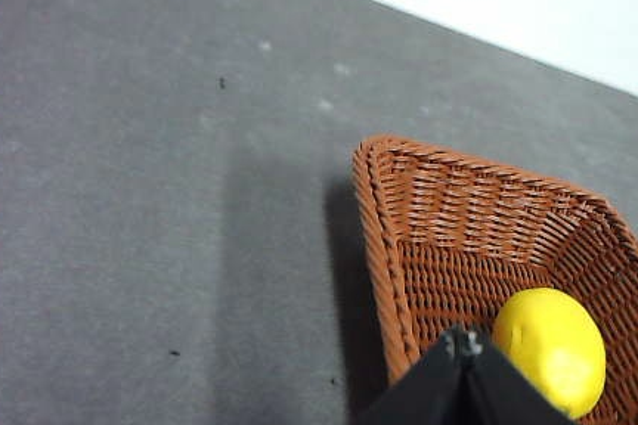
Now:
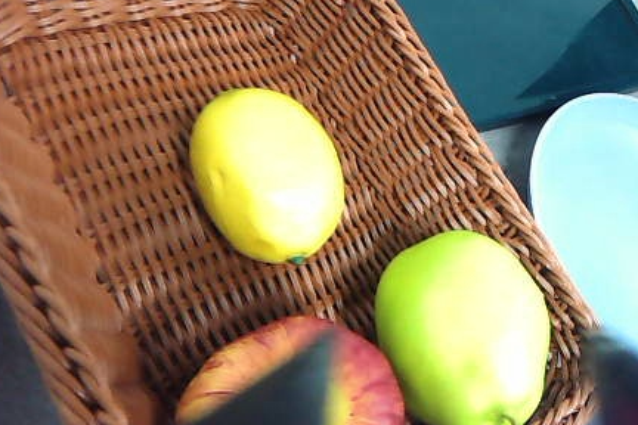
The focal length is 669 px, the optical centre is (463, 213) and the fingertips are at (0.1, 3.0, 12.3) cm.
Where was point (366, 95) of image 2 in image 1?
[623, 337]
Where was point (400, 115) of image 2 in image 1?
out of view
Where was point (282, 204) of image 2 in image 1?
[563, 359]
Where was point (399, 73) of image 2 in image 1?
out of view
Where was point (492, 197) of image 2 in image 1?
out of view
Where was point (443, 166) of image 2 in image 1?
out of view
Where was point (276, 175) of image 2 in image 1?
[562, 340]
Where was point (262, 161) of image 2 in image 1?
[554, 328]
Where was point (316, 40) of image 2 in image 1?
[587, 296]
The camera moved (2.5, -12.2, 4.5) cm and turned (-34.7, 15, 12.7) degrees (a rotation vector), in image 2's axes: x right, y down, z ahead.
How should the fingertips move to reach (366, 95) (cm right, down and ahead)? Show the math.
In image 1: (623, 337)
Lens distortion: small
With the camera's turn undone = (623, 337) rotated by (34.7, -15, -12.7) degrees = (423, -106)
Shift in y = -106 - 95 = -201 px
Pixels from centre = -106 - 213 = -319 px
Depth = (focal length * move down - pixels from centre * move ahead) / shift = (669 * (-12.2) - (-319) * 4.5) / (-201) = (-8161.8 - (-1435.5)) / (-201) = -6726.3 / (-201) = 33.5 cm
Right of the camera = (x - centre x) * depth / focal length = (366 - 463) * 33.5 / 669 = -4.9 cm
Down from the camera = (y - centre y) * depth / focal length = (95 - 213) * 33.5 / 669 = -5.9 cm
Offset = (right, down, depth) - fingertips = (-4.9, -5.9, 33.5) - (0.1, 3.0, 12.3) = (-5.0, -8.9, 21.2) cm
Between the fingers? no
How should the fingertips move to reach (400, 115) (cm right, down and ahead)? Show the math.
In image 1: out of view, so can't triangulate
Depth by eye: about 32.6 cm
Right of the camera = (x - centre x) * depth / focal length = (400 - 463) * 32.6 / 669 = -3.1 cm
Down from the camera = (y - centre y) * depth / focal length = (115 - 213) * 32.6 / 669 = -4.8 cm
Offset = (right, down, depth) - fingertips = (-3.1, -4.8, 32.6) - (0.1, 3.0, 12.3) = (-3.2, -7.8, 20.3) cm
Between the fingers? no
